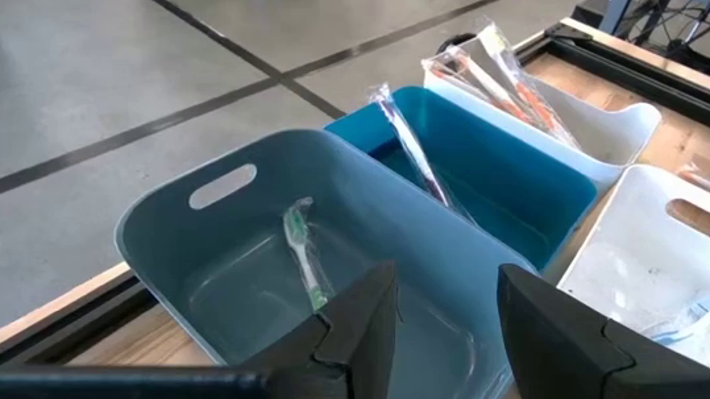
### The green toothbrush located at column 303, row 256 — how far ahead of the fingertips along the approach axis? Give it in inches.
About 6.8 in along the axis.

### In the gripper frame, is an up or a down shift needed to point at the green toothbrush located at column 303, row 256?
It's down in the gripper's frame.

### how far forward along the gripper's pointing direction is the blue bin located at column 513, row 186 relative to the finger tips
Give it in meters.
0.257 m along the approach axis.

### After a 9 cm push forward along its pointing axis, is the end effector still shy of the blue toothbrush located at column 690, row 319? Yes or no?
Yes

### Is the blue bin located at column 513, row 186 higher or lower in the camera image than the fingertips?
The blue bin located at column 513, row 186 is higher in the camera image.

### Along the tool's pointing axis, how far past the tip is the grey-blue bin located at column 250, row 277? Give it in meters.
Approximately 0.157 m.

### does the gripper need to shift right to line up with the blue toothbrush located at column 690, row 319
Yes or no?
Yes

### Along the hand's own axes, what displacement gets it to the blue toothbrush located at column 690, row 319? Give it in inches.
The gripper should go 7.9 in to the right, 5.0 in down and 6.9 in forward.

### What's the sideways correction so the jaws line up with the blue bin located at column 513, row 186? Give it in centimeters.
From here, 7.8 cm to the right.

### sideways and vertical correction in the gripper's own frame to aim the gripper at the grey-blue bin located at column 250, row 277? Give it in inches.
In the end effector's frame, pointing the fingers straight at the grey-blue bin located at column 250, row 277 calls for a shift of 4.6 in to the left and 3.2 in down.

